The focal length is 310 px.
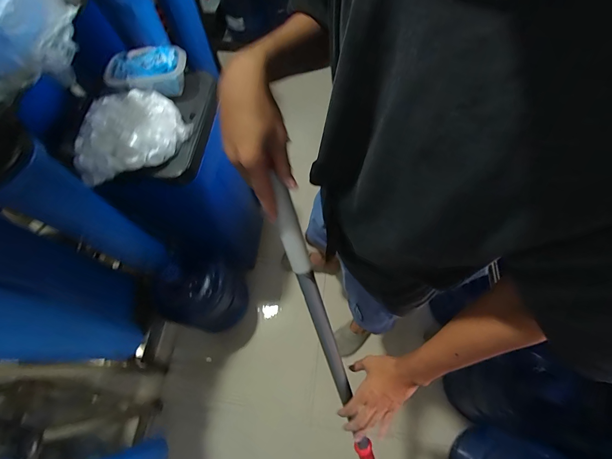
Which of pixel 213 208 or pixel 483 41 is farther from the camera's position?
pixel 213 208

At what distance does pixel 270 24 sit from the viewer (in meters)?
1.838

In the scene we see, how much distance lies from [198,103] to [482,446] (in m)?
1.239

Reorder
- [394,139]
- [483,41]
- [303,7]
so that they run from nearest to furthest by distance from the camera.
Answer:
[483,41] < [394,139] < [303,7]

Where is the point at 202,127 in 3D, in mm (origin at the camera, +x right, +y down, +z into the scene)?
(-243, -239, 715)

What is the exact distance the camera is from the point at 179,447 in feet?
3.705

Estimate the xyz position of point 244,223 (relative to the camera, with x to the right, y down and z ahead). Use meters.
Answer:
(-0.233, -0.023, 1.169)

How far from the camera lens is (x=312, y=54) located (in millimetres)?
411

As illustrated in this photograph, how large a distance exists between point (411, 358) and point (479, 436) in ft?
2.485

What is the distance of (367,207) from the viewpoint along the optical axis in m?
0.366

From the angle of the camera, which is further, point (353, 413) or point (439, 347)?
point (353, 413)

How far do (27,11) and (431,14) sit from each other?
1.849ft

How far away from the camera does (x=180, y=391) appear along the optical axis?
1.199m

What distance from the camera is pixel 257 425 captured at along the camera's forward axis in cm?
108.1

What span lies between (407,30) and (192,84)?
27.26 inches

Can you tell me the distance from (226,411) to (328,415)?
36.5 centimetres

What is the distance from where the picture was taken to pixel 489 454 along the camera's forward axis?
2.816ft

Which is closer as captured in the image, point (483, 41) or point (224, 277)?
point (483, 41)

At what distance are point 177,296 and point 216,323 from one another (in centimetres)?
21.1

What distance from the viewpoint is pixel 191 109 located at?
0.725m

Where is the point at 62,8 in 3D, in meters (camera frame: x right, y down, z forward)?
(-0.389, -0.353, 0.489)

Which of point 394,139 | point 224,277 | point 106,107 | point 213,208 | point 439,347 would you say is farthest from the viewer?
point 224,277

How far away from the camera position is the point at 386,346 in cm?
118.9
